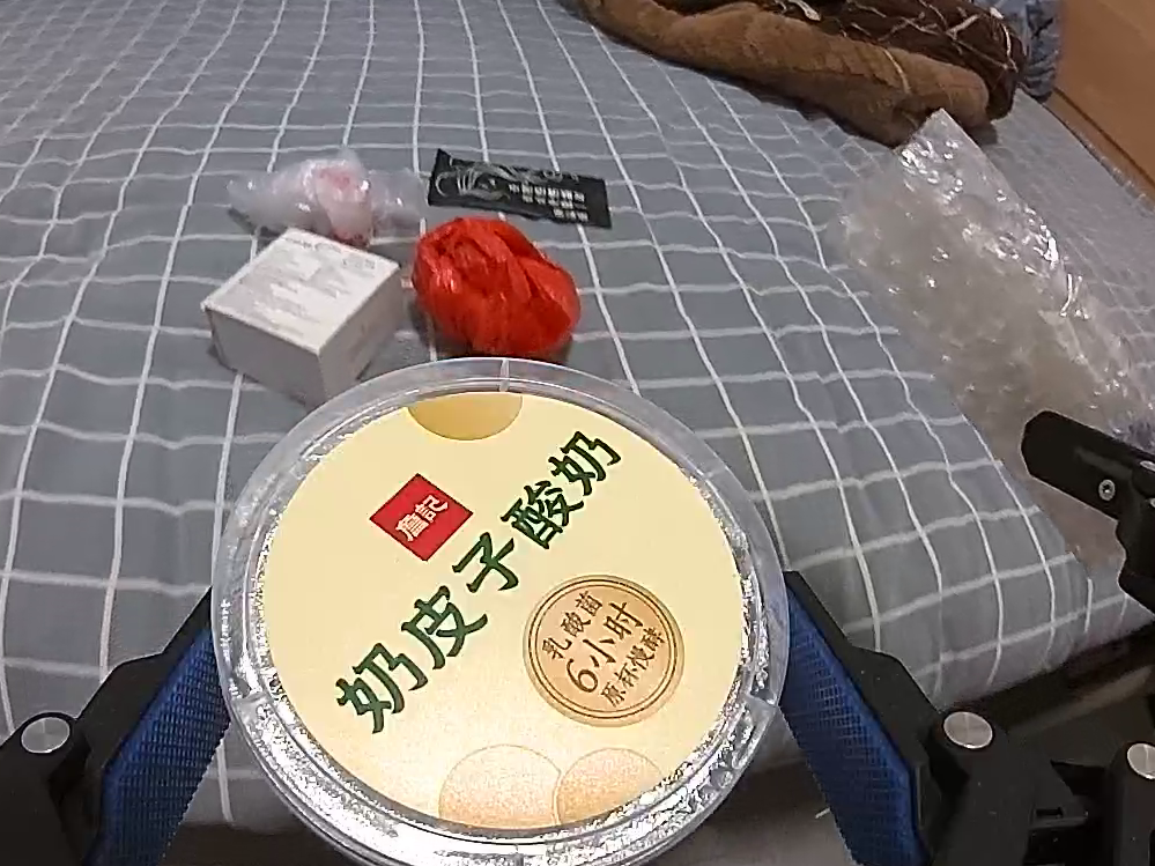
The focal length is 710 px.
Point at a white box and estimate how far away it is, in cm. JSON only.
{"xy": [308, 309], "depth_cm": 31.9}
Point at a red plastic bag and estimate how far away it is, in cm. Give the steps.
Pixel: (487, 287)
Edge pixels: (413, 281), (577, 293)
Span in the image = √((577 - 413)² + (293 - 281)²) = 164 px
Physical span ≈ 8.2 cm
Depth = focal length · physical span / span in the image = 710 · 8.2 / 164 = 35.5 cm
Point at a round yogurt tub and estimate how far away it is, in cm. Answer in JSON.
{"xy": [500, 606], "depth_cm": 9.8}
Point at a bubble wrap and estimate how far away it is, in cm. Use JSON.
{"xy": [975, 276], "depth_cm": 15.6}
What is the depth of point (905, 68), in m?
0.590
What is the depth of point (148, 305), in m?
0.349
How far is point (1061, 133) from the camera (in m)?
0.889
